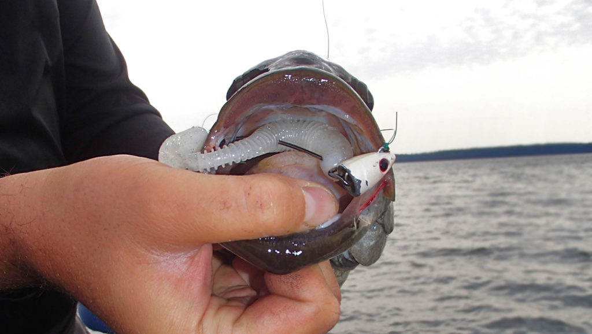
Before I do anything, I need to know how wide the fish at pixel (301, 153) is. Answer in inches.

3 in

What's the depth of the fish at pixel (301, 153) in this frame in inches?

10 in

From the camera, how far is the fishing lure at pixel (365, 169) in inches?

9 in

